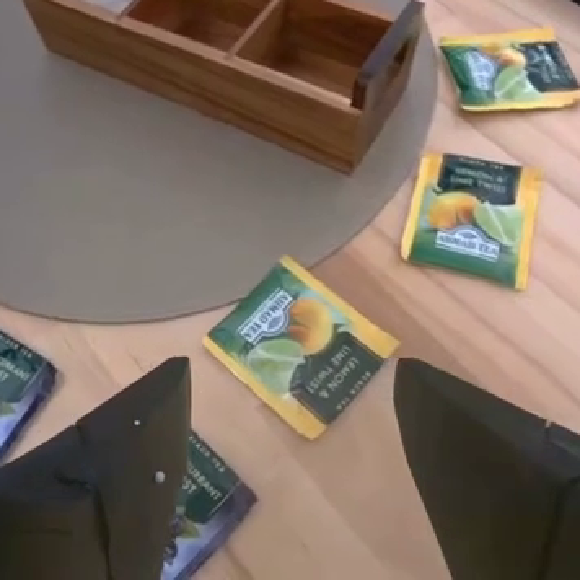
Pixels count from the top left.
Query: The green-yellow packet seen at (x=300, y=346) within 7 centimeters of the fingers' ends?
Result: No
